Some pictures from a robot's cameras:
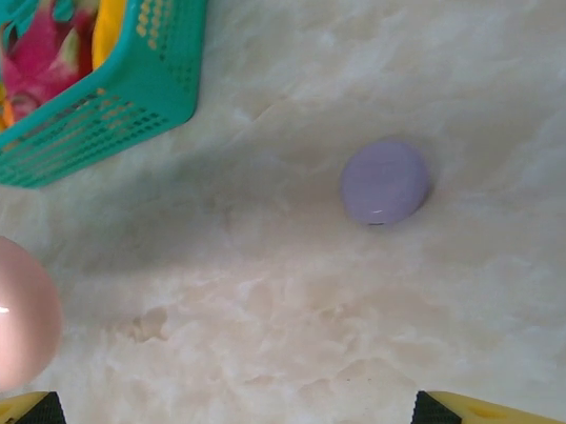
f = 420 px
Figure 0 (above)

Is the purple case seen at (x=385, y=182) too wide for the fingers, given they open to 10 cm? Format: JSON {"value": false}
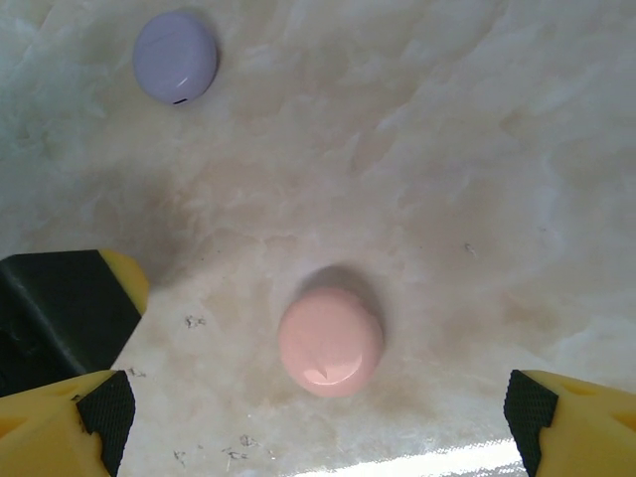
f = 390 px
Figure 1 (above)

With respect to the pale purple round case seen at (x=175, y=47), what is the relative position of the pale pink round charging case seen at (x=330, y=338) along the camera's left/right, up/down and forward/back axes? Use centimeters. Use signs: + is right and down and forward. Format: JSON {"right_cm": 8.1, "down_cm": 14.6, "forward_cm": -2.9}
